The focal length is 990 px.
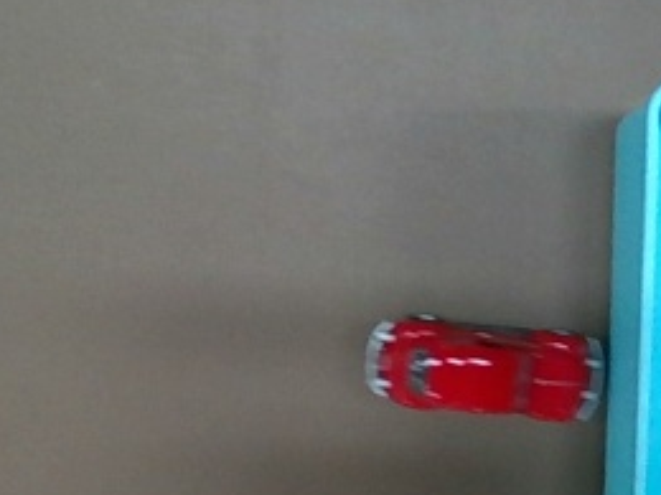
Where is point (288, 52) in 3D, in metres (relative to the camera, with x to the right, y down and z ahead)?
(-0.021, -0.097, 0.502)

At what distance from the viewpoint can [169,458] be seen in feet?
1.722

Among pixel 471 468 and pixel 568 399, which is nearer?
pixel 568 399

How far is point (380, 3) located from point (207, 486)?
0.267 m

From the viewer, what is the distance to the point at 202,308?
51.7 centimetres

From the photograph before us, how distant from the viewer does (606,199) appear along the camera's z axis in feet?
1.639

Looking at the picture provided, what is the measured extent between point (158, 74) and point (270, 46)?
58 millimetres

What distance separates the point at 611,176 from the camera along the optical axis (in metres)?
0.498

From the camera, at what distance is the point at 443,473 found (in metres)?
0.517

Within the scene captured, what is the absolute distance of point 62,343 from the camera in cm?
52.3

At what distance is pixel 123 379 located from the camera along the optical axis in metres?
0.523

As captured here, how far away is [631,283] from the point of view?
1.433ft

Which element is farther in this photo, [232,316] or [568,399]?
[232,316]

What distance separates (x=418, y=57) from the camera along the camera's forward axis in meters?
0.499

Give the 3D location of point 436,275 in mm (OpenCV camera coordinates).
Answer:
(54, 15, 508)

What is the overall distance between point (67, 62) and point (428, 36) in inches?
7.18

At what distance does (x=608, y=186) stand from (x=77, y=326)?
0.934 ft

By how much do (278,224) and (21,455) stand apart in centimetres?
18.9

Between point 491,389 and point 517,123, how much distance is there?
0.135 meters

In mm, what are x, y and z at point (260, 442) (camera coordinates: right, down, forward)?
(-37, 105, 521)
